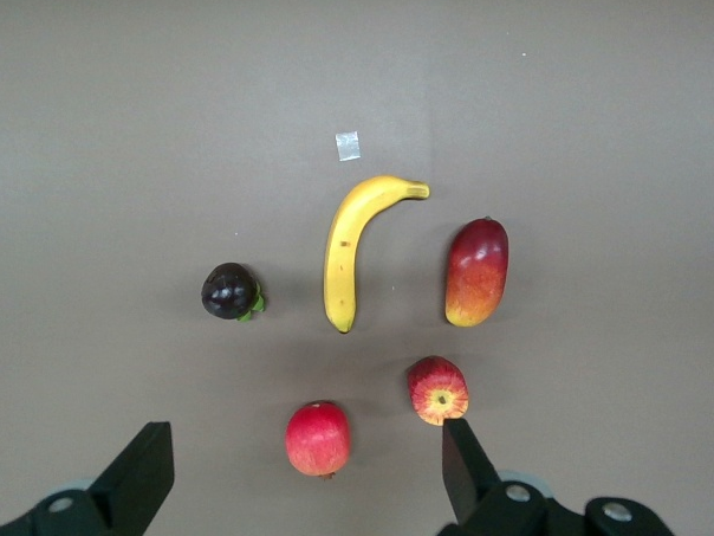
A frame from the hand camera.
(1) In the camera's view, which way, left or right, should the apple be pushed to move it away from the gripper?
Solution: right
(2) Do you agree or disagree: the gripper isn't to the right of the apple in the wrist camera image.
Solution: agree
